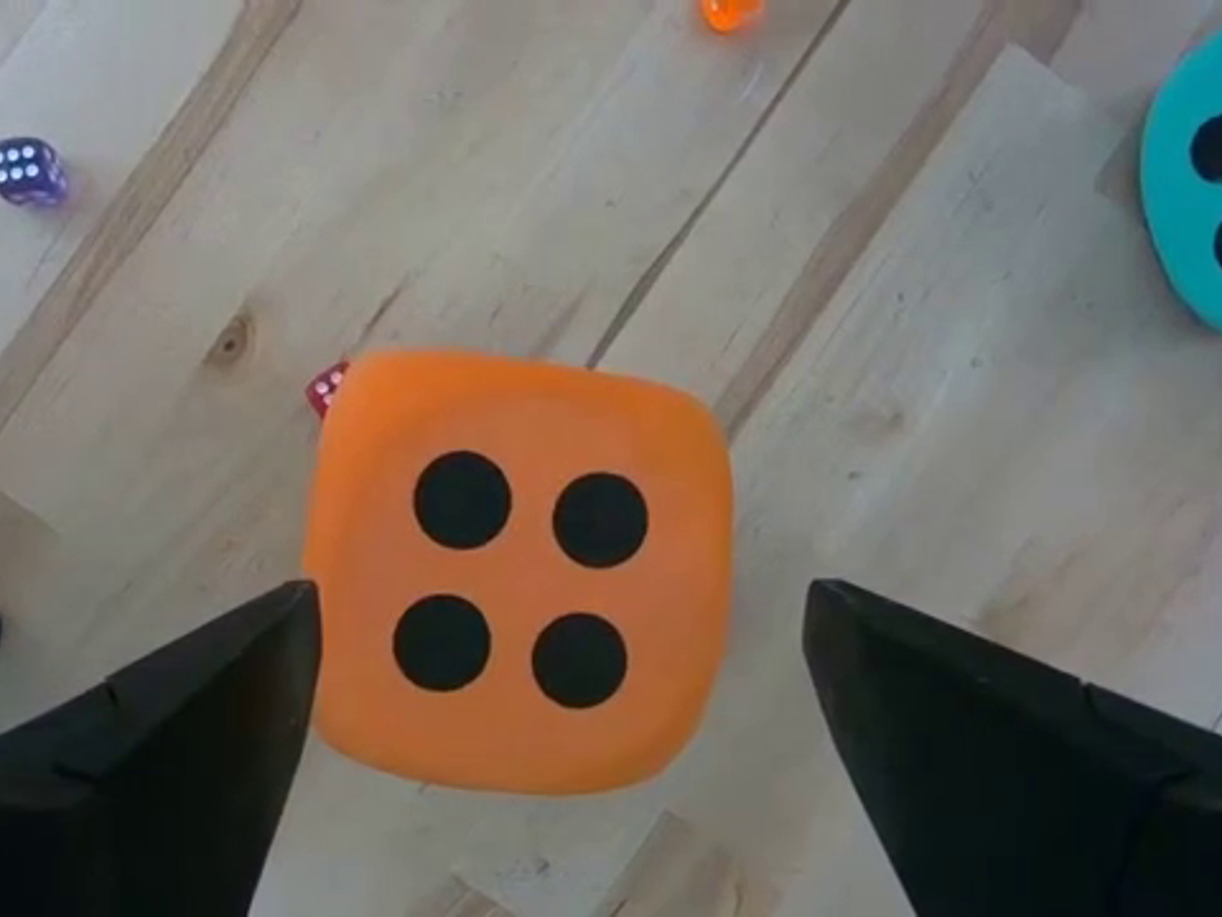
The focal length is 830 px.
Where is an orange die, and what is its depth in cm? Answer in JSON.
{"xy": [520, 574], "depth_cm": 14.6}
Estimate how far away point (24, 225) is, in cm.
21.7
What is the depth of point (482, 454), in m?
0.146
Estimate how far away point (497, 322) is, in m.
0.225
